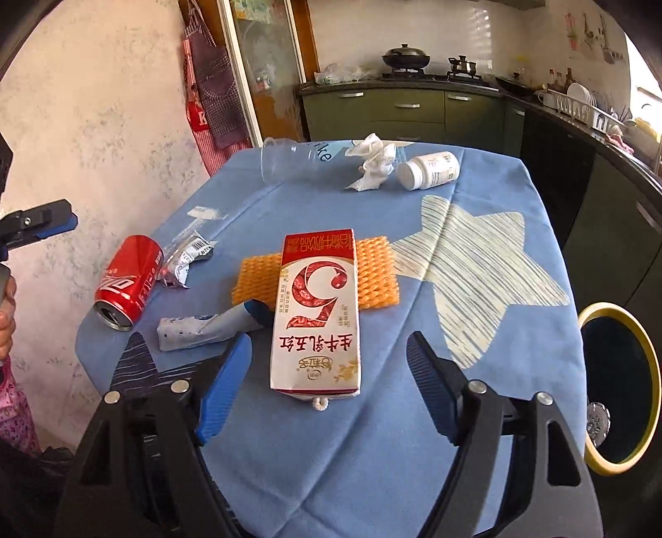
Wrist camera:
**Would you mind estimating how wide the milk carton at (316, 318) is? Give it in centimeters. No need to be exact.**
That'd be about 5 centimeters.

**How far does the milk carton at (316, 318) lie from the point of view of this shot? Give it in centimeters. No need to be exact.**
Roughly 15 centimeters from the viewpoint.

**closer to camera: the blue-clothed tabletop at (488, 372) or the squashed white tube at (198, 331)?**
The blue-clothed tabletop sits closer.

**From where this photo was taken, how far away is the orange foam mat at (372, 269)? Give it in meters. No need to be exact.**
0.20 meters, roughly.

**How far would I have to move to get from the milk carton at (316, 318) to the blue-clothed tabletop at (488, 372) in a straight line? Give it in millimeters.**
Best guess: 129 millimeters.

